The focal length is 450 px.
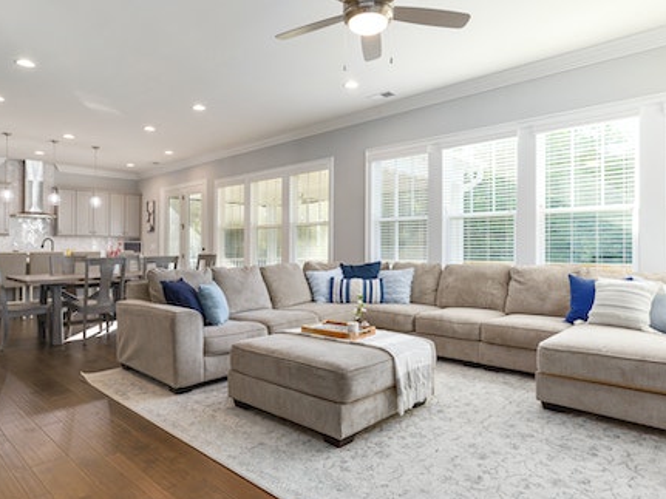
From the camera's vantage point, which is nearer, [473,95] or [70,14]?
[70,14]

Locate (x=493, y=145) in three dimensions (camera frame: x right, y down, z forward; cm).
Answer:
(179, -116, 505)

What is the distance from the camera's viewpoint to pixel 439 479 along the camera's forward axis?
2.11 meters

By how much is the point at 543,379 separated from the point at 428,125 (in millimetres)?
3467

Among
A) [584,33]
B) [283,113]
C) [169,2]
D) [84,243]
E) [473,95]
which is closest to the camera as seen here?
[169,2]

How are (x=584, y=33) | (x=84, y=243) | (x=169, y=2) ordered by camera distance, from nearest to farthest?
(x=169, y=2)
(x=584, y=33)
(x=84, y=243)

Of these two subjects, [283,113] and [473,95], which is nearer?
[473,95]

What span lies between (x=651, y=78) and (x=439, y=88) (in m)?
2.06

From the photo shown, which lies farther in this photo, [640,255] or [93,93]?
[93,93]

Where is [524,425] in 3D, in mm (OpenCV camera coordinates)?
(1183, 1091, 2780)

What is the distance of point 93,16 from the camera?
351cm

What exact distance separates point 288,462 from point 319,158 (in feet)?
16.7

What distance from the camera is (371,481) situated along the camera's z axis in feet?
6.87

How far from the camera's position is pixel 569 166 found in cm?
455

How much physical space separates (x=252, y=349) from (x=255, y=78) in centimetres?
323

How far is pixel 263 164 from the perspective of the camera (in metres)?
7.62

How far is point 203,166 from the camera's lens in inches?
349

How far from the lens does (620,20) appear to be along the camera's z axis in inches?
147

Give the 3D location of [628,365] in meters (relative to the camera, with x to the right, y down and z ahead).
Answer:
(1.74, 0.68, 2.66)

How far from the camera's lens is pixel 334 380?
2.42 metres

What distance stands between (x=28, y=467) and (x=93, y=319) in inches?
203

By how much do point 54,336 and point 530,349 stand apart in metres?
4.91

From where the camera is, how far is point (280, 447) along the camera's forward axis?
2439 mm
